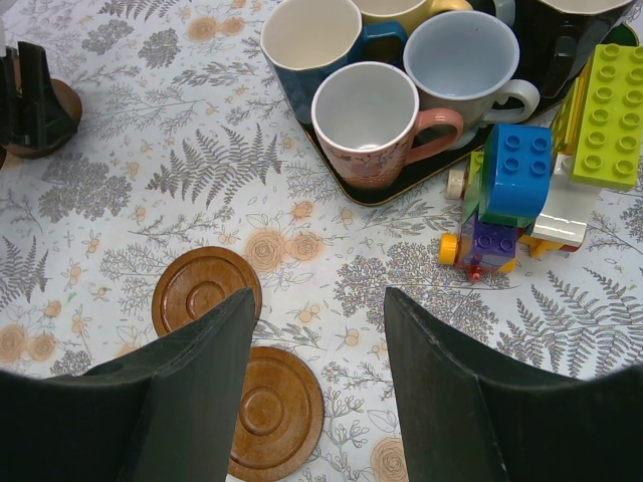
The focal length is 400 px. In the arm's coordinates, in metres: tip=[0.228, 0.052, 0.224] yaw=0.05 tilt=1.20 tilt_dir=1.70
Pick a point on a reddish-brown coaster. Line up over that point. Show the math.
Reddish-brown coaster: at (279, 419)
Where the gripper would land: (364, 342)
Offset right in the picture ~ -0.074 m
Offset up in the picture ~ -0.064 m
Picture right, in the arm's axes = (cos(yaw), sin(yaw)) = (cos(0.05), sin(0.05)) = (0.999, 0.050)
Picture up, in the arm's axes = (-sin(yaw), cos(yaw)) = (-0.050, 0.999)
Move = offset right * picture right + offset up * picture up = -0.074 * (0.999, 0.050) + (-0.064) * (-0.050, 0.999) = (-0.071, -0.068) m
Goal = tip + move = (0.228, 0.052) + (-0.071, -0.068) = (0.157, -0.016) m
Length of the move = sqrt((-0.071)**2 + (-0.068)**2) = 0.098 m
Lined up before the move (within 0.02 m)? 0.098 >= 0.02, so no
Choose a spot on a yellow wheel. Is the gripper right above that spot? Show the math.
Yellow wheel: at (449, 240)
Where the gripper would land: (364, 342)
Offset right in the picture ~ 0.076 m
Offset up in the picture ~ 0.082 m
Picture right, in the arm's axes = (cos(yaw), sin(yaw)) = (cos(0.05), sin(0.05)) = (0.999, 0.050)
Picture up, in the arm's axes = (-sin(yaw), cos(yaw)) = (-0.050, 0.999)
Move = offset right * picture right + offset up * picture up = 0.076 * (0.999, 0.050) + 0.082 * (-0.050, 0.999) = (0.072, 0.086) m
Goal = tip + move = (0.228, 0.052) + (0.072, 0.086) = (0.300, 0.138) m
Length of the move = sqrt(0.072**2 + 0.086**2) = 0.112 m
Lined up (within 0.02 m)? 0.112 >= 0.02, so no
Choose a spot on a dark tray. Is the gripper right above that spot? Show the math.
Dark tray: at (414, 175)
Where the gripper would land: (364, 342)
Offset right in the picture ~ 0.051 m
Offset up in the picture ~ 0.146 m
Picture right, in the arm's axes = (cos(yaw), sin(yaw)) = (cos(0.05), sin(0.05)) = (0.999, 0.050)
Picture up, in the arm's axes = (-sin(yaw), cos(yaw)) = (-0.050, 0.999)
Move = offset right * picture right + offset up * picture up = 0.051 * (0.999, 0.050) + 0.146 * (-0.050, 0.999) = (0.044, 0.148) m
Goal = tip + move = (0.228, 0.052) + (0.044, 0.148) = (0.272, 0.200) m
Length of the move = sqrt(0.044**2 + 0.148**2) = 0.154 m
Lined up (within 0.02 m)? 0.154 >= 0.02, so no
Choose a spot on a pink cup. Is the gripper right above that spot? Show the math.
Pink cup: at (367, 115)
Where the gripper would land: (364, 342)
Offset right in the picture ~ 0.013 m
Offset up in the picture ~ 0.181 m
Picture right, in the arm's axes = (cos(yaw), sin(yaw)) = (cos(0.05), sin(0.05)) = (0.999, 0.050)
Picture up, in the arm's axes = (-sin(yaw), cos(yaw)) = (-0.050, 0.999)
Move = offset right * picture right + offset up * picture up = 0.013 * (0.999, 0.050) + 0.181 * (-0.050, 0.999) = (0.004, 0.181) m
Goal = tip + move = (0.228, 0.052) + (0.004, 0.181) = (0.232, 0.233) m
Length of the move = sqrt(0.004**2 + 0.181**2) = 0.181 m
Lined up (within 0.02 m)? 0.181 >= 0.02, so no
